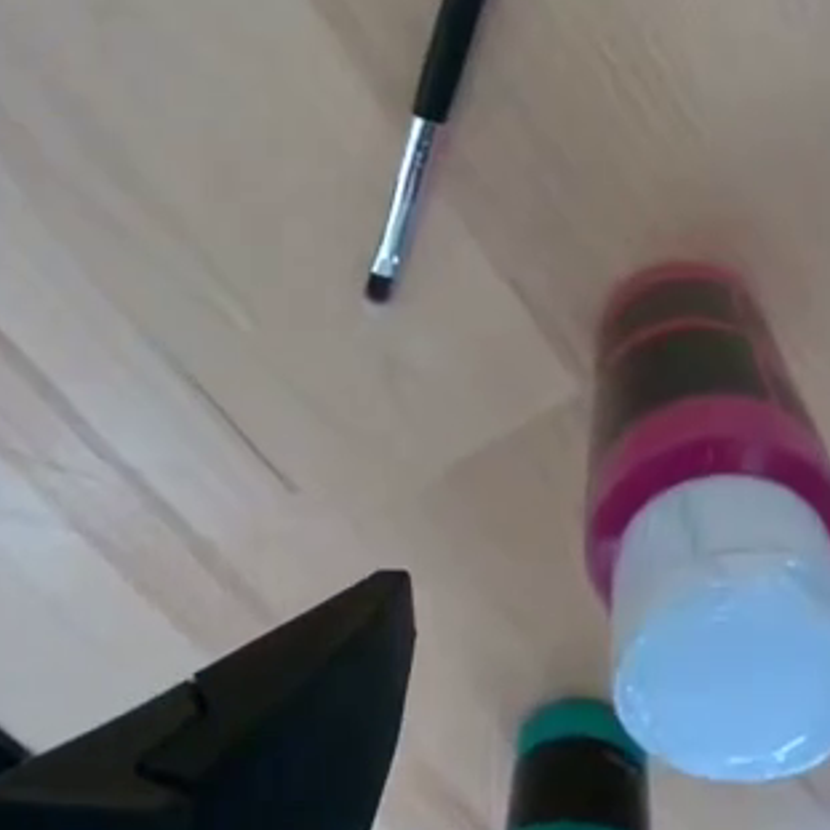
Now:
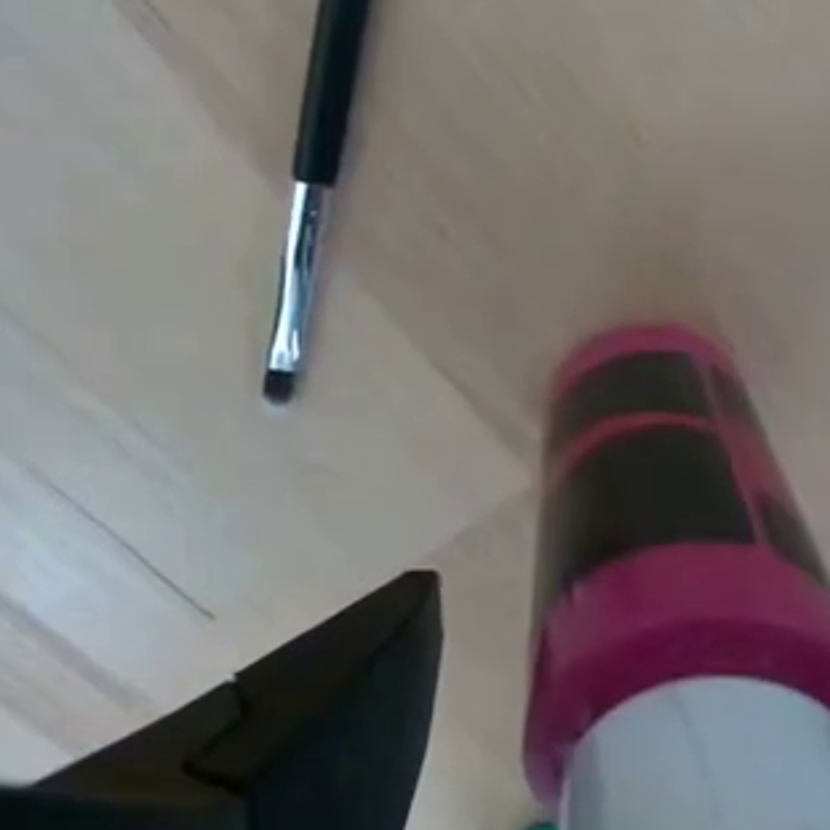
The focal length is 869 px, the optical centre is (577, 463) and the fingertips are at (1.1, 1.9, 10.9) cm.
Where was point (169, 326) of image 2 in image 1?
[292, 231]
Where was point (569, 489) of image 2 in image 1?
[624, 369]
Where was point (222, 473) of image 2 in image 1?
[320, 362]
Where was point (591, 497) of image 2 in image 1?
[644, 367]
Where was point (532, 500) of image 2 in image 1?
[581, 403]
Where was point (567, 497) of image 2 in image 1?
[621, 376]
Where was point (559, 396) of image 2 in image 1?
[610, 317]
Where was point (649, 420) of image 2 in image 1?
[690, 322]
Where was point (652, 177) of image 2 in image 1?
[706, 141]
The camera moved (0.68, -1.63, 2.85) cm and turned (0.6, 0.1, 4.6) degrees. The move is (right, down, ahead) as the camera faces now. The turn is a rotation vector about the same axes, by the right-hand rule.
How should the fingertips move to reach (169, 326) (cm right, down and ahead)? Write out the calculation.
Same point in image 1: (292, 231)
Lens distortion: small
Without the rotation = (292, 231) rotated by (-0.6, -0.1, -4.6) degrees = (274, 264)
Parallax in x = 274 - 169 = 105 px
Pixels from centre = 274 - 577 = -303 px
Depth = (focal length * move right - pixels from centre * move ahead) / parallax = (869 * 0.68 - (-303) * 2.85) / 105 = (590.92 - (-863.55)) / 105 = 1454.47 / 105 = 13.9 cm
Right of the camera = (x - centre x) * depth / focal length = (169 - 577) * 13.9 / 869 = -6.5 cm
Down from the camera = (y - centre y) * depth / focal length = (326 - 463) * 13.9 / 869 = -2.2 cm
Offset = (right, down, depth) - fingertips = (-6.5, -2.2, 13.9) - (1.1, 1.9, 10.9) = (-7.6, -4.1, 3.0) cm
Between the fingers? no
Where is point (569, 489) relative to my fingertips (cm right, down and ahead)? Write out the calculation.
Same point in image 1: (624, 369)
Lens distortion: small
Without the rotation = (624, 369) rotated by (-0.6, -0.1, -4.6) degrees = (615, 375)
Parallax in y = 375 - 489 = -114 px
Pixels from centre = 375 - 463 = -88 px
Depth = (focal length * move down - pixels from centre * move ahead) / parallax = (869 * (-1.63) - (-88) * 2.85) / (-114) = (-1416.47 - (-250.8)) / (-114) = -1165.67 / (-114) = 10.2 cm
Right of the camera = (x - centre x) * depth / focal length = (569 - 577) * 10.2 / 869 = -0.1 cm
Down from the camera = (y - centre y) * depth / focal length = (489 - 463) * 10.2 / 869 = 0.3 cm
Offset = (right, down, depth) - fingertips = (-0.1, 0.3, 10.2) - (1.1, 1.9, 10.9) = (-1.2, -1.6, -0.7) cm
Between the fingers? maybe
